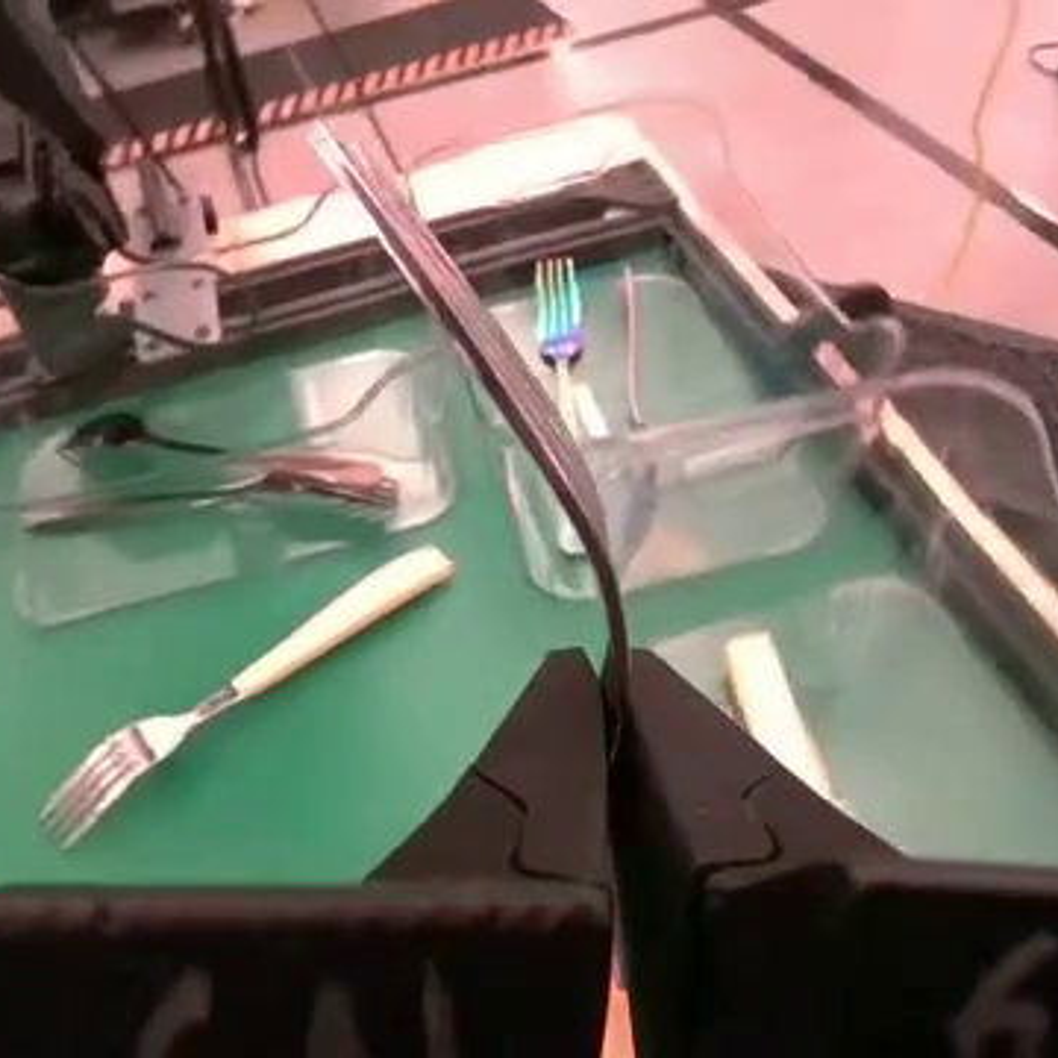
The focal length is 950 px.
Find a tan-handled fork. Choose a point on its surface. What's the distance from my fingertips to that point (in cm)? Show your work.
Where the fingertips would meet: pixel (580, 696), depth ≈ 10.9 cm
Tan-handled fork: pixel (142, 745), depth ≈ 39.1 cm
Forward = object depth − fingertip depth = 39.1 − 10.9 = 28.2 cm
Right of the fingertips ≈ -15.4 cm
Down from the fingertips ≈ 6.9 cm
Total distance = √(forward² + right² + down²) = √(28.2² + (-15.4)² + 6.9²) = 32.9 cm
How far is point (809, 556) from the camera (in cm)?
43.9
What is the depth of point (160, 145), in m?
2.539
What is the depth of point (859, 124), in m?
2.390
